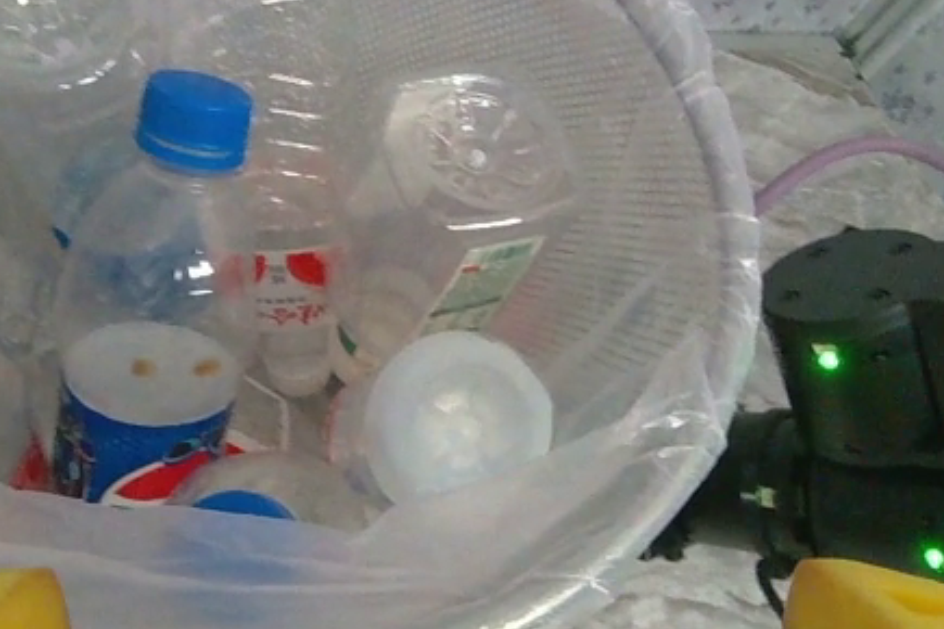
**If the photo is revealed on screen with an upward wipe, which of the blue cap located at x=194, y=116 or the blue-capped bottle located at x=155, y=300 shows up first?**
the blue-capped bottle

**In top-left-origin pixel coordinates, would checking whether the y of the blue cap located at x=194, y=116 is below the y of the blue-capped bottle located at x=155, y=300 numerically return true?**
yes

